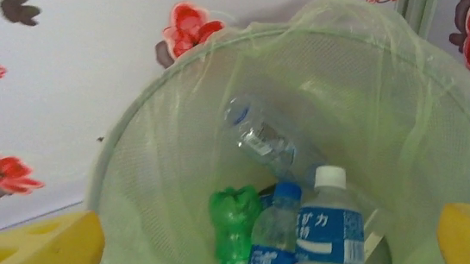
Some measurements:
| the blue label located at (330, 234) grasp width (centimetres) | 6 |
| the green bottle located at (235, 209) distance from lens (centimetres) | 37 |
| estimated 3D distance, the green bottle located at (235, 209) to the blue label located at (330, 234) (centimetres) | 12 |
| camera-to-blue label located at (330, 234) distance (centimetres) | 29 |
